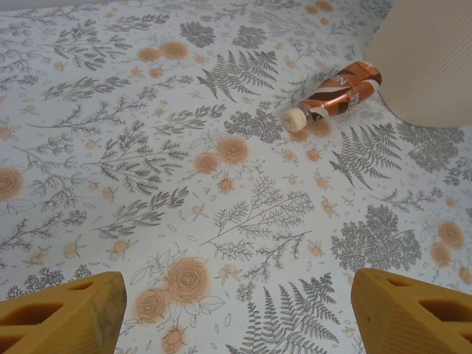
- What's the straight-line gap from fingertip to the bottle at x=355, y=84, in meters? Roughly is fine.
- Straight-line range from the fingertips to the bottle at x=355, y=84: 0.40 meters.
